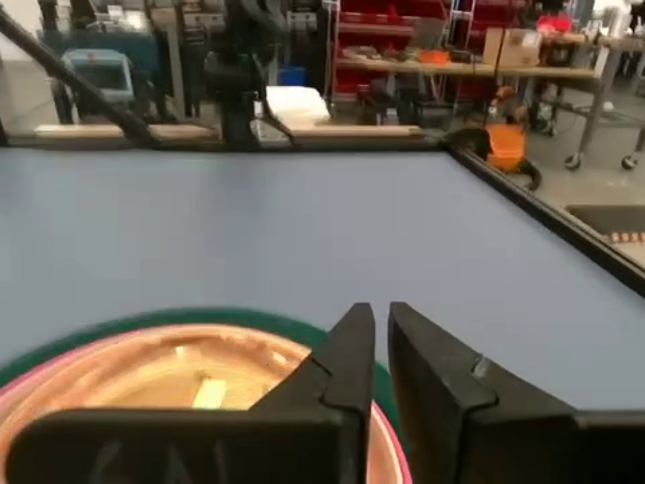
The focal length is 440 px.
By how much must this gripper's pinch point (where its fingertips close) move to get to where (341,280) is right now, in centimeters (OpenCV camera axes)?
(0.3, 1.5, 27.1)

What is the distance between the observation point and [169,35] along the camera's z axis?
7.760ft

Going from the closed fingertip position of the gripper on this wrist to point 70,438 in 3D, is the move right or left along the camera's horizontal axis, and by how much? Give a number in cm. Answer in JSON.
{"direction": "left", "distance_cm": 3.4}

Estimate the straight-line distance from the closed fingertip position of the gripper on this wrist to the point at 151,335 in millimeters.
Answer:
181

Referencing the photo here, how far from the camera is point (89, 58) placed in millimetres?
2179

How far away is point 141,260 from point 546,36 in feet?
10.585

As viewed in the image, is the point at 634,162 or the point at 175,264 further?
the point at 634,162

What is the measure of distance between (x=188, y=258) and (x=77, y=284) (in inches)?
3.53

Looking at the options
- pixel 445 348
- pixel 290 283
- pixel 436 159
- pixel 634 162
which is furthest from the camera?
pixel 634 162

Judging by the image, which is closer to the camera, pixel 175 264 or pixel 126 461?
pixel 126 461

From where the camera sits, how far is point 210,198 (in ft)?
1.682

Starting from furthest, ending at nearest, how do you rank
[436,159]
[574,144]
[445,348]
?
[574,144]
[436,159]
[445,348]

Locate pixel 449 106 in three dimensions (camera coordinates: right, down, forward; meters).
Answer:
(0.823, -0.875, 2.785)

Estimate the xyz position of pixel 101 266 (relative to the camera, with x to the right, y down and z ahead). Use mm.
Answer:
(-190, 21, 377)

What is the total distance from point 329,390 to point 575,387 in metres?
0.286

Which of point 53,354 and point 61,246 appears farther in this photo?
point 61,246

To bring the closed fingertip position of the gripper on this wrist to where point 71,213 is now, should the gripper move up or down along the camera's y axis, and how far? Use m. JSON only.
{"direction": "up", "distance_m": 0.049}

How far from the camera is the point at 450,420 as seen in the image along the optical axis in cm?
6.3

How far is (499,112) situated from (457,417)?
121.58 inches

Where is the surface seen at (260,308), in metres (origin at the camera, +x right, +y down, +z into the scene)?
(-0.048, 0.052, 0.339)

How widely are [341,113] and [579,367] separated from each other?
355.0 centimetres

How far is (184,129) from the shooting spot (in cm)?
71.8

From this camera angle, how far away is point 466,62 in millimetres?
2833

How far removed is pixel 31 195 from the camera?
0.491m

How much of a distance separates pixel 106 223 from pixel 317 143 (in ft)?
1.189

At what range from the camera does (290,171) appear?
610mm

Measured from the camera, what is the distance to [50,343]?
29.4 centimetres
